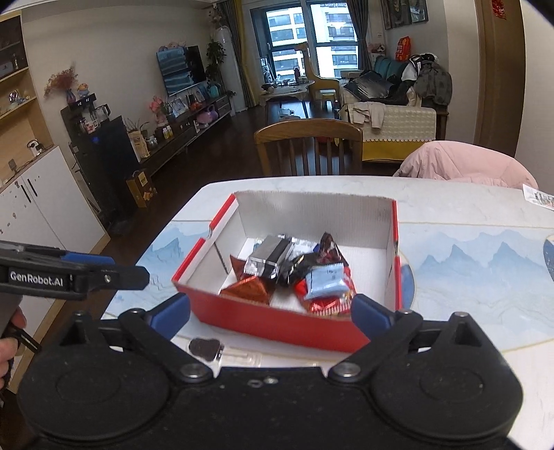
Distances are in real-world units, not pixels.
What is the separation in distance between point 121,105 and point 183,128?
964mm

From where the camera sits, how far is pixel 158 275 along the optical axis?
1.593ft

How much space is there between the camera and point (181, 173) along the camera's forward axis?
2.712 meters

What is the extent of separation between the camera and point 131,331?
70 millimetres

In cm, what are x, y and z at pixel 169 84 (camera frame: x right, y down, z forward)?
(-143.7, -211.2, 296.6)

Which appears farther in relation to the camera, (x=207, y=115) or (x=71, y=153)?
(x=207, y=115)

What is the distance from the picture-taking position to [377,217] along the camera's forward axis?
1.300 feet

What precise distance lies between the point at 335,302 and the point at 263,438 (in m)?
0.311

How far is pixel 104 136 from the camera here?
1.813 meters

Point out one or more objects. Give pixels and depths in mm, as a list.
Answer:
- dark-topped pack (205, 348): 343 mm

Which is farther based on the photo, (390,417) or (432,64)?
(432,64)

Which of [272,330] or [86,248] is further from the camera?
[86,248]

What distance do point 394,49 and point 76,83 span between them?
155.96 inches

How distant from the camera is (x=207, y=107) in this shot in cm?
351.6

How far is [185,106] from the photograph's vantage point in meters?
3.343

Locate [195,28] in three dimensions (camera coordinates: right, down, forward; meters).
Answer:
(-1.310, -3.518, 3.173)

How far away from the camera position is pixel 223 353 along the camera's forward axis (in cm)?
33.9

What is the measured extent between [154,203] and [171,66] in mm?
2214
